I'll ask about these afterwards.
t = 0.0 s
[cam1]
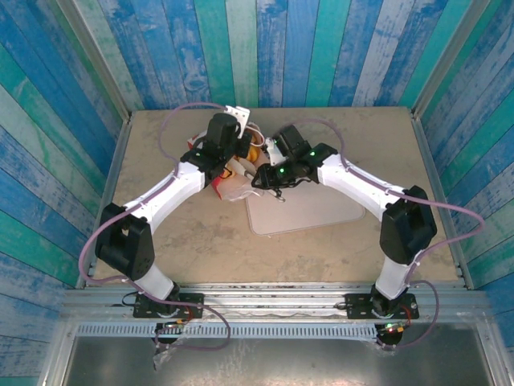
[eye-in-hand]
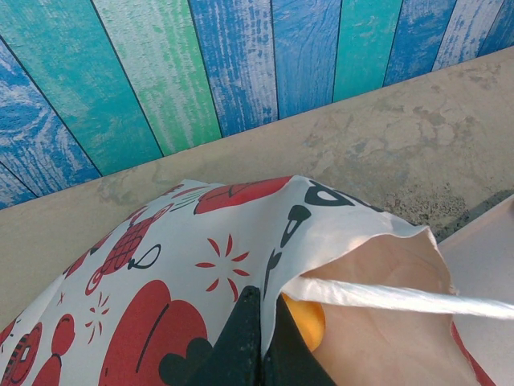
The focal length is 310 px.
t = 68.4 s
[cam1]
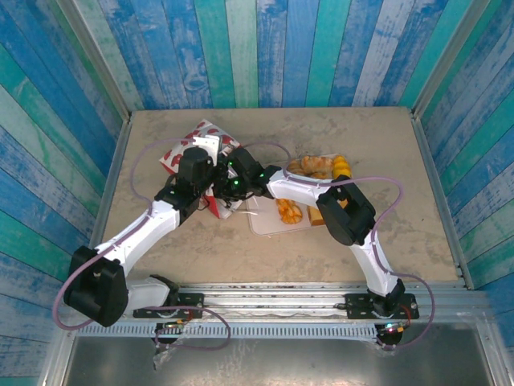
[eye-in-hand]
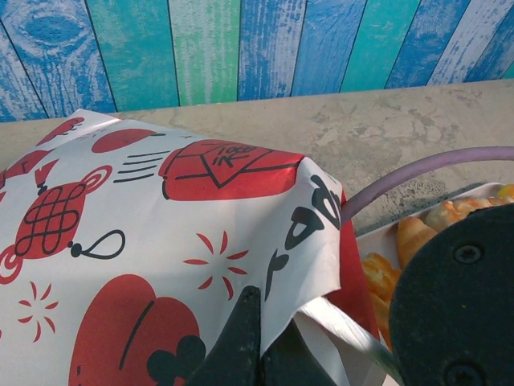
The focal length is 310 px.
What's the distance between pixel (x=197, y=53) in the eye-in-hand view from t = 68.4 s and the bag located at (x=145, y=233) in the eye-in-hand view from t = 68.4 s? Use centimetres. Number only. 38.2
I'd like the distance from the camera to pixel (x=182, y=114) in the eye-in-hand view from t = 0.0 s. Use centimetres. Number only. 43.9
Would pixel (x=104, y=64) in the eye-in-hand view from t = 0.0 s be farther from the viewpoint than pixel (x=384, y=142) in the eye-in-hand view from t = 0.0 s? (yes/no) no
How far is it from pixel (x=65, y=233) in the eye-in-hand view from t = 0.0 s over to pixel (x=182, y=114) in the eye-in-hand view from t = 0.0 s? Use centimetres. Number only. 21.7
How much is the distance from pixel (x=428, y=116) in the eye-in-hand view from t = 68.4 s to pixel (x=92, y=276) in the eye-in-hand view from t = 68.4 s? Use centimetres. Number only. 55.6
